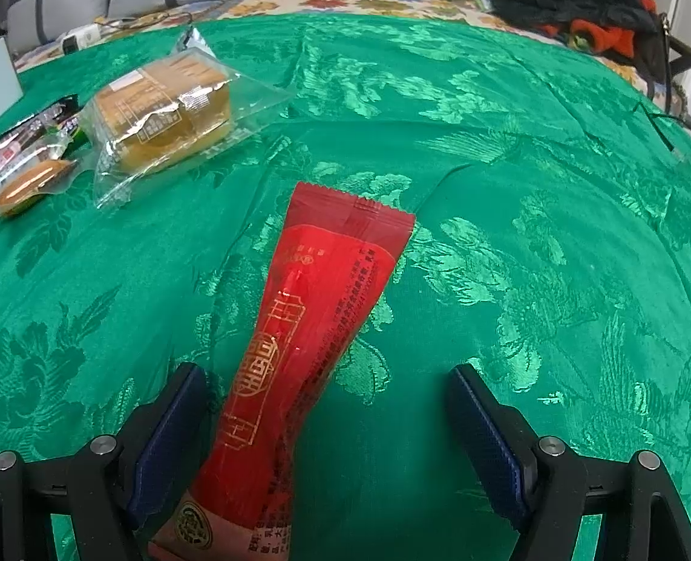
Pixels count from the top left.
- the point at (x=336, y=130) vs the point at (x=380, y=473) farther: The point at (x=336, y=130)
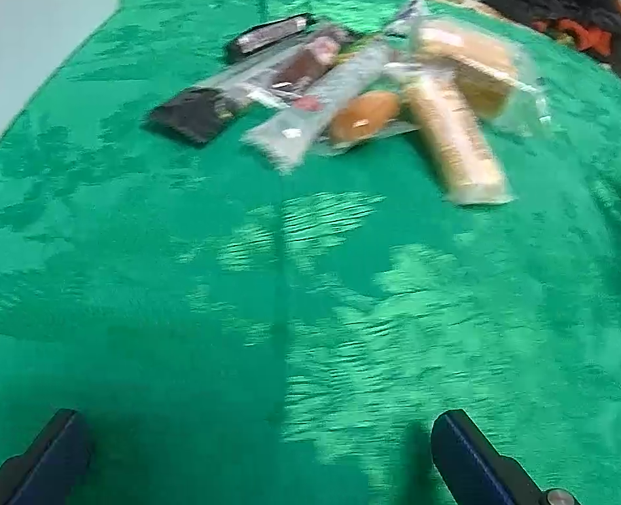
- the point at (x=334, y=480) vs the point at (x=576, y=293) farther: The point at (x=576, y=293)
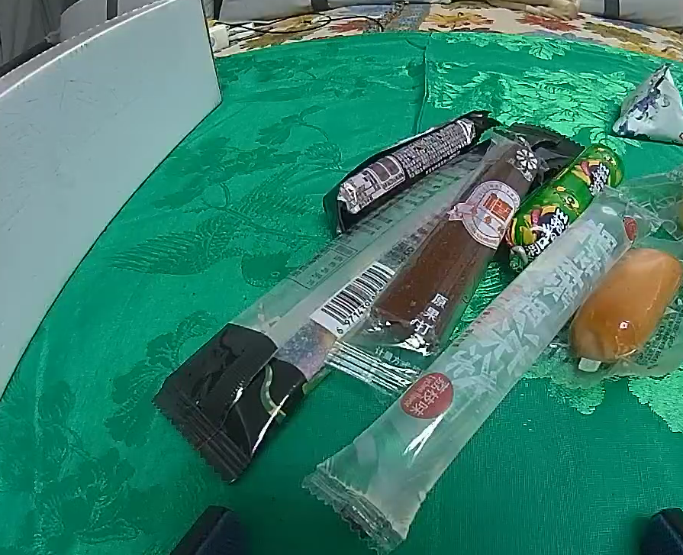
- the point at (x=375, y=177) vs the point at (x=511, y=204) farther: The point at (x=375, y=177)
